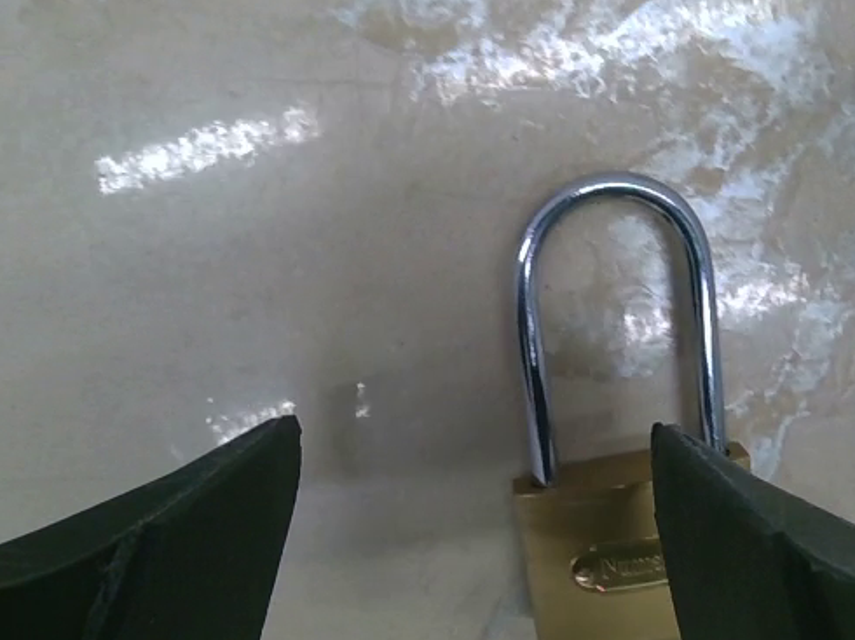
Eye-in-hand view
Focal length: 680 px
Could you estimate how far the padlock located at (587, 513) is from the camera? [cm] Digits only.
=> 15.9
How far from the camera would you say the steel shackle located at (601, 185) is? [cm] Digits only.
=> 15.2
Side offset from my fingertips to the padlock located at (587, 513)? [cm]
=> right by 2.6
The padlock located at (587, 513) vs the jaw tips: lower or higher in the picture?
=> lower
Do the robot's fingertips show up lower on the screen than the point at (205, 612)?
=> no
